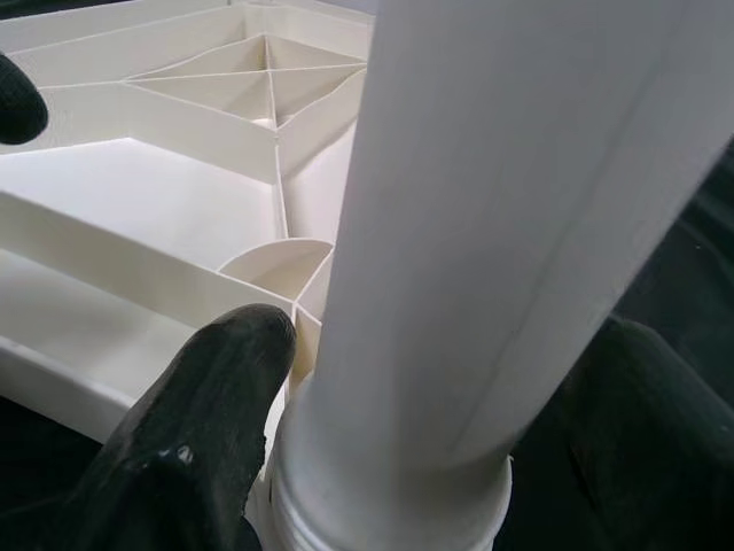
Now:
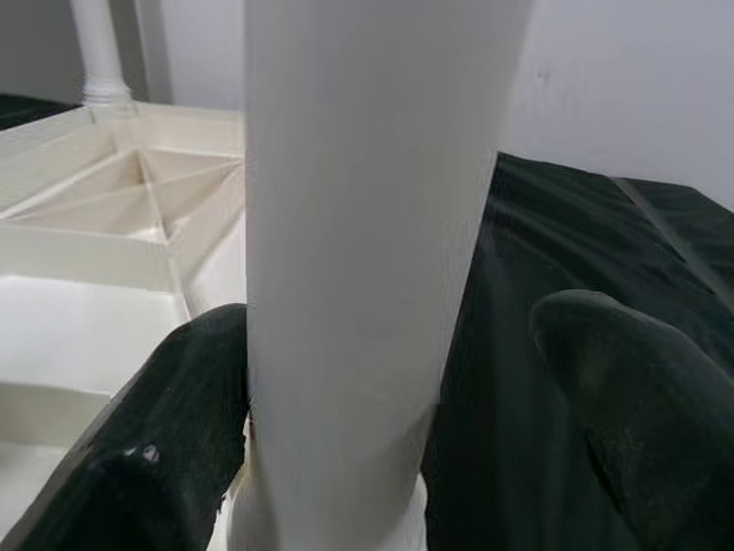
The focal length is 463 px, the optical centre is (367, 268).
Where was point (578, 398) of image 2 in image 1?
on the gripper
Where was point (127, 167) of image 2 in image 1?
[253, 50]
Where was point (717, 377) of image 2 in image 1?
on the gripper
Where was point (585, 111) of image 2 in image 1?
out of view
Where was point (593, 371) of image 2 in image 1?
on the gripper
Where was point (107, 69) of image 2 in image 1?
out of view
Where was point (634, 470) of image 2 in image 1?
on the gripper
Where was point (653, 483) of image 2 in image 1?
on the gripper
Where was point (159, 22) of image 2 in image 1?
out of view
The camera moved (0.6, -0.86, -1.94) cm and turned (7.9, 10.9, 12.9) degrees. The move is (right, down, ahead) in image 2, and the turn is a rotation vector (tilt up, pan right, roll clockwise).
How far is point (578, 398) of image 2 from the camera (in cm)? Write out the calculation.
In image 1: it moves with the camera, so can't triangulate
Depth ≈ 8.2 cm
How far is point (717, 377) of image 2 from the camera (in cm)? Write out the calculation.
In image 1: it moves with the camera, so can't triangulate
Depth ≈ 6.4 cm
